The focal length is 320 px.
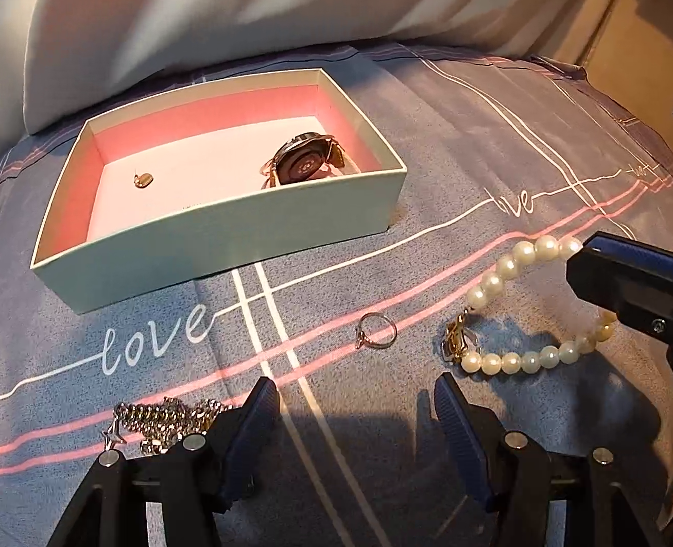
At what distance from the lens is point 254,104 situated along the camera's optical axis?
0.228 metres

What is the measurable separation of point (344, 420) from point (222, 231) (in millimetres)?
101

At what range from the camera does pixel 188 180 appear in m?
0.200

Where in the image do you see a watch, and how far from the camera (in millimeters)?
[305, 160], 184 millimeters

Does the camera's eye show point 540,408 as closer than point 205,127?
Yes

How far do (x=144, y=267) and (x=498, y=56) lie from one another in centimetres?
68.5

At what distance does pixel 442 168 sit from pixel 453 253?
8.2 cm

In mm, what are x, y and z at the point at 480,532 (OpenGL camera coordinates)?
(59, -108, -89)

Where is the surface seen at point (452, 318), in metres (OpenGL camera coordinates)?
(0.059, -0.022, -0.152)

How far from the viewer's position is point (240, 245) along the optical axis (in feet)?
0.501

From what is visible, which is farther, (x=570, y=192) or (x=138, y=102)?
(x=570, y=192)

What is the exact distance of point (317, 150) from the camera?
18.6 cm

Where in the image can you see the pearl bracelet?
(506,306)

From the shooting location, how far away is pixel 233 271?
0.165m

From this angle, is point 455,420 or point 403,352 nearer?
point 455,420

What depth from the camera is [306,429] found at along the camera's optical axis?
12.2 cm

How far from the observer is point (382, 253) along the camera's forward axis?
0.177 metres

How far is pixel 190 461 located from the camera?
0.212 feet

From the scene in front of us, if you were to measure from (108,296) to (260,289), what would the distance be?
8.6 cm
